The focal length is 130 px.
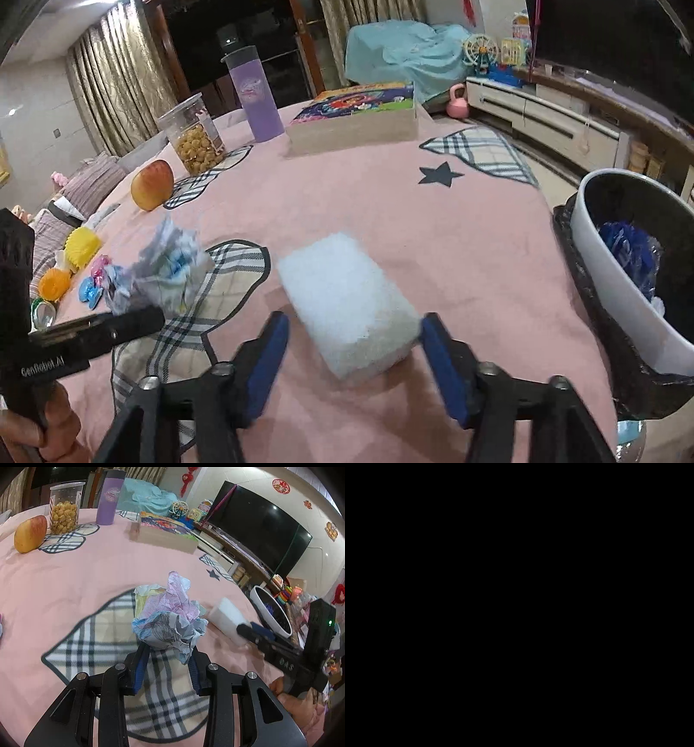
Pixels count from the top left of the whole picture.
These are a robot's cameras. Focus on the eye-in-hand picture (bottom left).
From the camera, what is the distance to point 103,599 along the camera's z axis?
6.38 inches

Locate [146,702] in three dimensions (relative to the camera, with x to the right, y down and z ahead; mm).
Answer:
(-18, 89, 102)

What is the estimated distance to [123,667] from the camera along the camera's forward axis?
0.245 feet

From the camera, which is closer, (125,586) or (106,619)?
(106,619)

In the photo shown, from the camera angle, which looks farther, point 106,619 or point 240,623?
point 240,623

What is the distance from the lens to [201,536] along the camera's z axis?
140.2cm

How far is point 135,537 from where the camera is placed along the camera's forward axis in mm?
322

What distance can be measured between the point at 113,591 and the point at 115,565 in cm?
6.4

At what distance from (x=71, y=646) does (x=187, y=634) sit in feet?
0.381

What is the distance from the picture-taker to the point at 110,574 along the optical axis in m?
0.195

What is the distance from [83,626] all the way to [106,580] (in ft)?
0.273

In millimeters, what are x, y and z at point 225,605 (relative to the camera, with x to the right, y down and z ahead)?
(94, -5, 194)

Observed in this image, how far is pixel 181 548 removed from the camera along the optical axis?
1.150 feet

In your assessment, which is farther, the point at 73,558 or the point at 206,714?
the point at 73,558

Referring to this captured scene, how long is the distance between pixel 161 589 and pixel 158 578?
0.365 feet

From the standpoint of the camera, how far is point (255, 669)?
0.174 metres

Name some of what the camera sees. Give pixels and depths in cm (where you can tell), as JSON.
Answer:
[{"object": "apple", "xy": [30, 531]}, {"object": "crumpled paper wad", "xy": [170, 615], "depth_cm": 8.5}, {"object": "boxed game", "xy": [166, 533], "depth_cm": 31.2}, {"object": "purple tumbler", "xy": [108, 499]}, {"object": "popcorn jar", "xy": [65, 514]}, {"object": "TV", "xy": [258, 529], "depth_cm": 98.3}]

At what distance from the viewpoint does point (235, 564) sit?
121.6 centimetres
